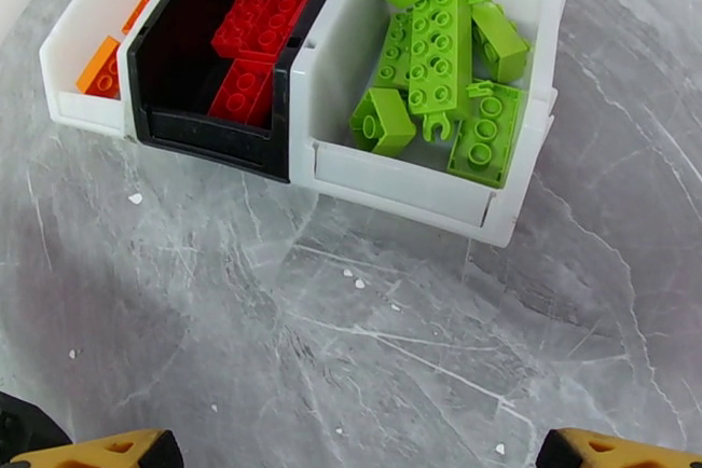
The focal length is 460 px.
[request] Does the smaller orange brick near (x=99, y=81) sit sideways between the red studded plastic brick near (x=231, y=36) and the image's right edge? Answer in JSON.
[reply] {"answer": "no"}
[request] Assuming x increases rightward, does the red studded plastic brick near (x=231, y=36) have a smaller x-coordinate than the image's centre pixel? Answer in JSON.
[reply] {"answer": "yes"}
